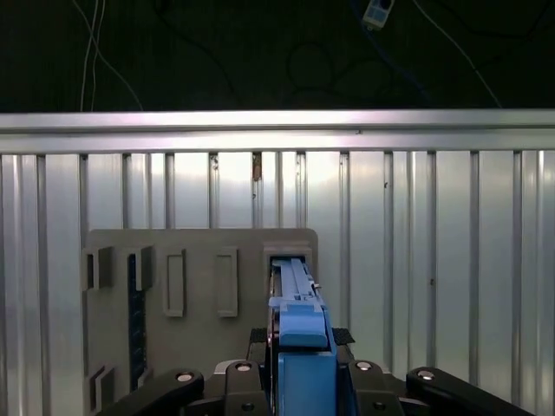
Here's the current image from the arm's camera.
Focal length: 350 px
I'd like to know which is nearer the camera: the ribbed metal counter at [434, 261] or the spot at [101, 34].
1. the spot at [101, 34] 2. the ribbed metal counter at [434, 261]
2
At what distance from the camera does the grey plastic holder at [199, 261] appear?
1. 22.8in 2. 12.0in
2
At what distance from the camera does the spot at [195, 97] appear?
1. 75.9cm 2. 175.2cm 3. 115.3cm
3
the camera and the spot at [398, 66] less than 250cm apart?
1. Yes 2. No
1
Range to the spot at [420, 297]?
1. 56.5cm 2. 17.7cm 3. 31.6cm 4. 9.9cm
3
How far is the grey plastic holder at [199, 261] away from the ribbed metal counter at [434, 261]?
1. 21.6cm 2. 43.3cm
1
